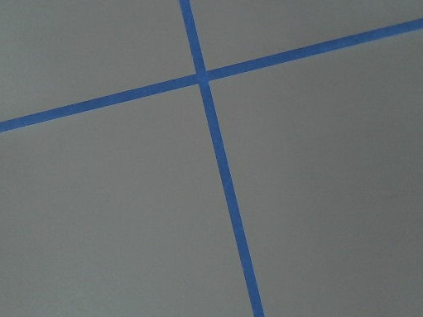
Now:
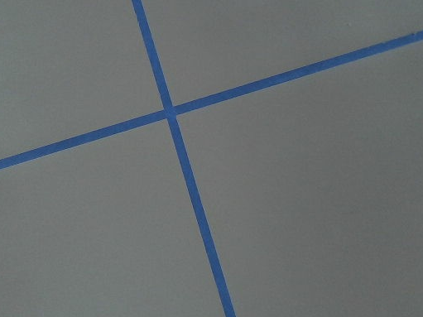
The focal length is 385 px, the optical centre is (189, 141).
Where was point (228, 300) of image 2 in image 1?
[254, 281]
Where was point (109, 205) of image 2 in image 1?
[131, 174]
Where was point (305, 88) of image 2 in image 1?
[352, 59]
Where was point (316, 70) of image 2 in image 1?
[366, 40]
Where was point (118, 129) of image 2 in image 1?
[145, 92]
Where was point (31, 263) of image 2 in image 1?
[45, 230]
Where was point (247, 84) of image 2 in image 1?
[289, 50]
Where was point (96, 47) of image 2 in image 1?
[125, 1]
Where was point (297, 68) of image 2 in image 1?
[345, 36]
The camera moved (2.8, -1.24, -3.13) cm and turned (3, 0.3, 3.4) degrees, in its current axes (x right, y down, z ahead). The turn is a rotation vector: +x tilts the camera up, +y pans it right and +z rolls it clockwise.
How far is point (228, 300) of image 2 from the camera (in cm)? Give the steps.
Same point in image 1: (254, 281)
Lens distortion: small
Without the rotation = (254, 281) rotated by (-3, -0.3, -3.4) degrees = (262, 300)
Parallax in x = 262 - 228 = 34 px
Pixels from centre = 262 - 189 = 73 px
Depth = (focal length × move right - pixels from centre × move ahead) / parallax = (385 × 2.8 - 73 × (-3.13)) / 34 = (1078 - (-228.49)) / 34 = 1306.49 / 34 = 38.4 cm
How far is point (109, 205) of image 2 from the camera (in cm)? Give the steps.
Same point in image 1: (131, 174)
Lens distortion: small
Without the rotation = (131, 174) rotated by (-3, -0.3, -3.4) degrees = (131, 198)
Parallax in x = 131 - 109 = 22 px
Pixels from centre = 131 - 189 = -58 px
Depth = (focal length × move right - pixels from centre × move ahead) / parallax = (385 × 2.8 - (-58) × (-3.13)) / 22 = (1078 - 181.54) / 22 = 896.46 / 22 = 40.7 cm
